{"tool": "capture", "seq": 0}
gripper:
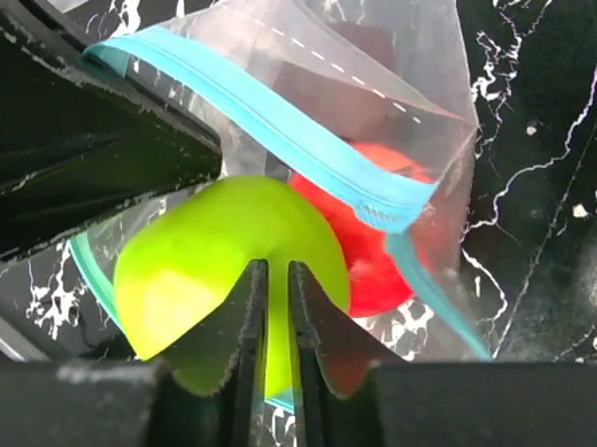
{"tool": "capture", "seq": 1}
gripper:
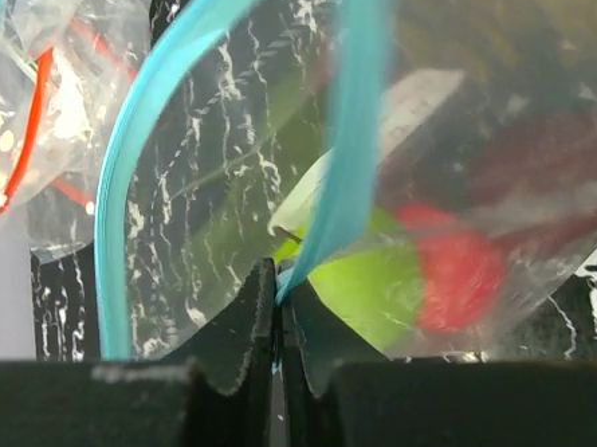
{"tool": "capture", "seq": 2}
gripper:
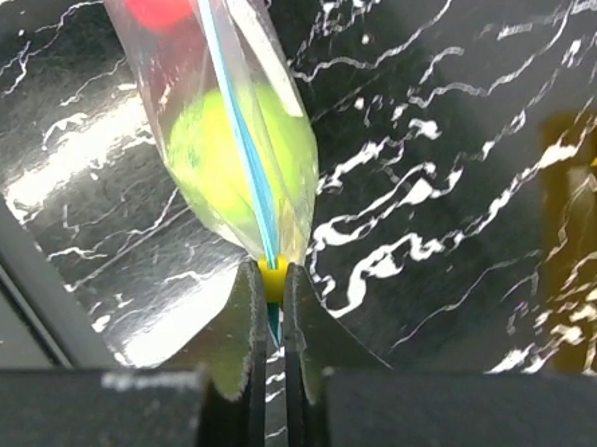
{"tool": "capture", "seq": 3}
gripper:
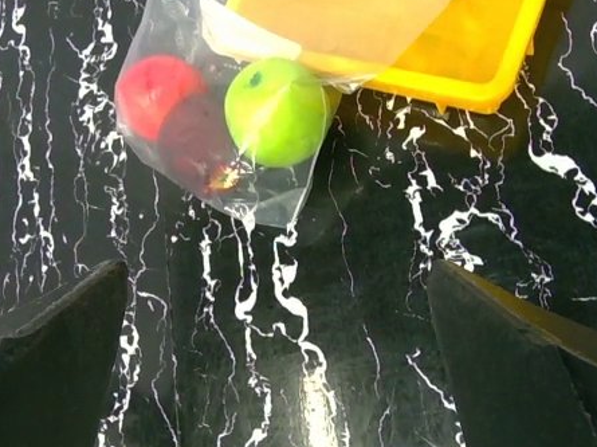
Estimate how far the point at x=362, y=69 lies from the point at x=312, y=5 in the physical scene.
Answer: 7 centimeters
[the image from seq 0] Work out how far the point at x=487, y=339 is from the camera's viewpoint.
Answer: 29 centimeters
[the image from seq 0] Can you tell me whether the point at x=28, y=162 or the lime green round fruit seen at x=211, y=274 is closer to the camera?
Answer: the point at x=28, y=162
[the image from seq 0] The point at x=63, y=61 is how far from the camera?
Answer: 12 centimeters
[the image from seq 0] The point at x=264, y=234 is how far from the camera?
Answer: 16 centimeters
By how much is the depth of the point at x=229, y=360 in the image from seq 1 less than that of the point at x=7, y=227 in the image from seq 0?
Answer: 5 centimeters
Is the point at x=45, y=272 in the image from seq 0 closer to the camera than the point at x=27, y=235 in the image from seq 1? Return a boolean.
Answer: true
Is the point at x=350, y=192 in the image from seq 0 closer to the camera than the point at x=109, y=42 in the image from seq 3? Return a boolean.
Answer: true
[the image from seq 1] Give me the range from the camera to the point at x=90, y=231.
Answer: 62 centimeters
